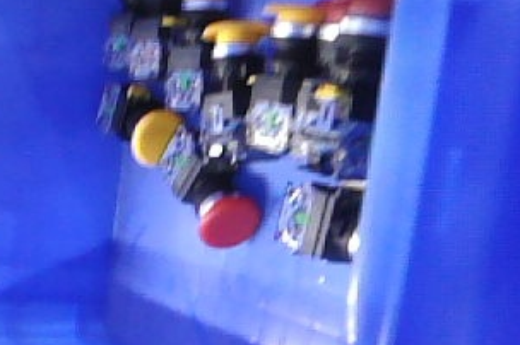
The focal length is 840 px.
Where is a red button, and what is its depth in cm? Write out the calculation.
Location: (230, 224)
Edges: (200, 221), (260, 221)
Apparent size = 260 − 200 = 60 px
True size ≈ 3.4 cm
Distance from the camera = focal length × true size / apparent size = 840 × 3.4 / 60 = 47.6 cm
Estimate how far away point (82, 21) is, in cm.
58.3
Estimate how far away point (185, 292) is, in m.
0.533
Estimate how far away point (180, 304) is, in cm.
53.6
